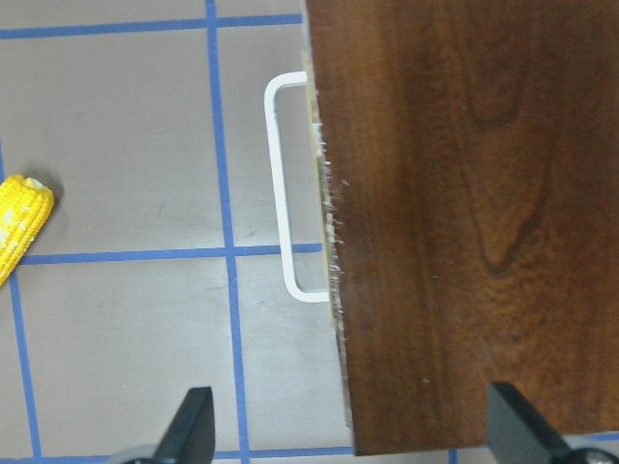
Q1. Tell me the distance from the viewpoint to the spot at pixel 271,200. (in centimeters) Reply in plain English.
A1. It's roughly 48.6cm from the lens.

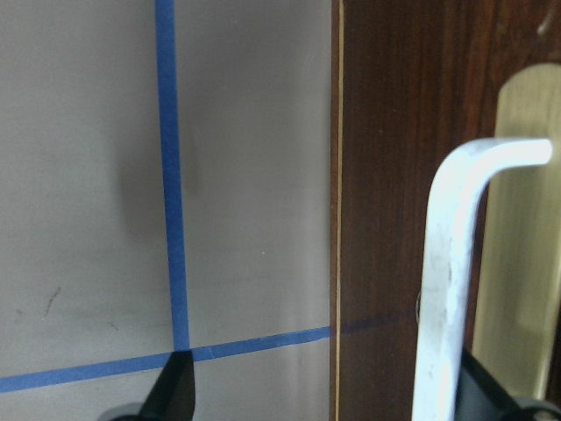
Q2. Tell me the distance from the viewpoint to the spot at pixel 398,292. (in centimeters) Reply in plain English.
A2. It's roughly 21.5cm from the lens.

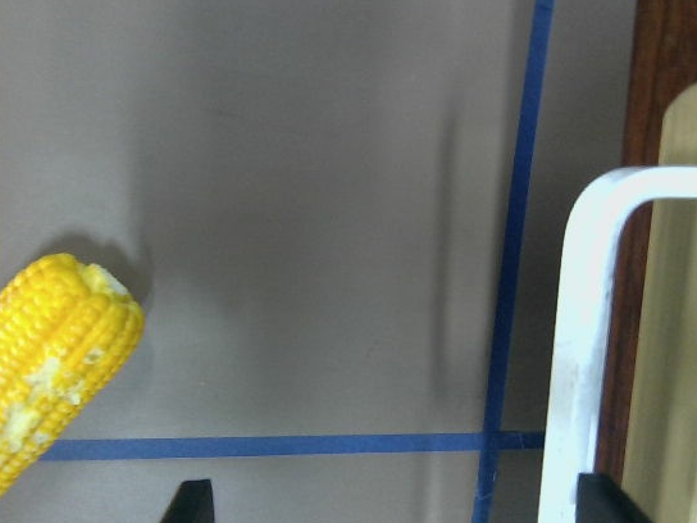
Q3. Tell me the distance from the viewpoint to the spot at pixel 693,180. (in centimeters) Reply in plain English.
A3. It's roughly 15.9cm from the lens.

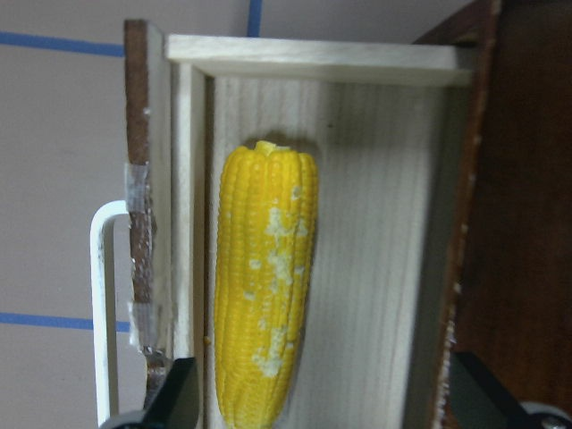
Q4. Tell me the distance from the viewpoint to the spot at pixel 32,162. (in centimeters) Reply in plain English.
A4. It's roughly 36.0cm from the lens.

